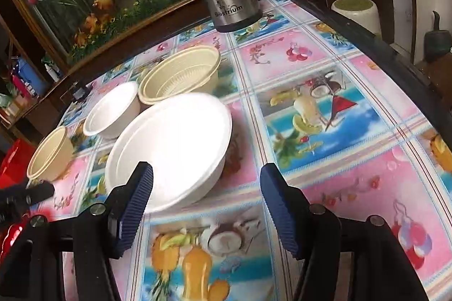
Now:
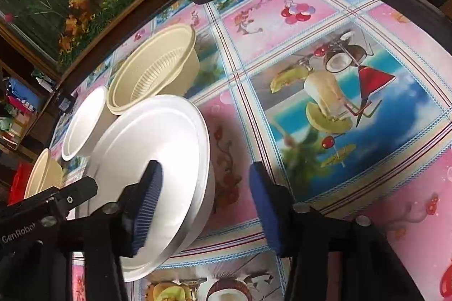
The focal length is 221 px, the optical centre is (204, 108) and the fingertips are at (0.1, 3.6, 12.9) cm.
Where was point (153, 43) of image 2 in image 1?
[181, 56]
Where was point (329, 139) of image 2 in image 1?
[305, 137]
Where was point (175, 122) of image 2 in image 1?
[202, 113]
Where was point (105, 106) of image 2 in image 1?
[136, 96]
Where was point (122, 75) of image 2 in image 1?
[152, 76]
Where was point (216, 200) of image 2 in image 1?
[223, 171]
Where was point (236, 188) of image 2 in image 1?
[238, 163]
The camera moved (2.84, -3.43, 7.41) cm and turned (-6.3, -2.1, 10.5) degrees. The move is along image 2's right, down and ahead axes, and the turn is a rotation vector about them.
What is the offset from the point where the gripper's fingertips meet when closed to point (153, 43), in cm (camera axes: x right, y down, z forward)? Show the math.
Same point in image 1: (181, 56)
Lens distortion: too large to triangulate
Depth ≈ 31.6 cm
Right of the camera ≈ -7.7 cm
Down from the camera ≈ -9.8 cm
From the fingertips = (right, down, depth) − fingertips = (-7.7, -9.8, 31.6) − (0.1, 3.6, 12.9) = (-7.8, -13.4, 18.7) cm
Would the fingertips close on that exact spot? no
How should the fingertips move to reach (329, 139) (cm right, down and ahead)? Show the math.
Same point in image 1: (305, 137)
Lens distortion: large, but it mostly cancels out here
Corrected for the turn = (305, 137) rotated by (6.3, 2.1, -10.5) degrees = (316, 93)
Shift in y = 93 − 139 = -46 px
Pixels from centre = 93 − 108 = -15 px
Depth = (focal length × move down − pixels from centre × move ahead) / shift = (221 × (-3.43) − (-15) × 7.41) / (-46) = (-758.03 − (-111.15)) / (-46) = -646.88 / (-46) = 14.1 cm
Right of the camera ≈ 9.0 cm
Down from the camera ≈ 2.2 cm
From the fingertips = (right, down, depth) − fingertips = (9.0, 2.2, 14.1) − (0.1, 3.6, 12.9) = (8.9, -1.4, 1.2) cm
Would the fingertips close on that exact spot? no
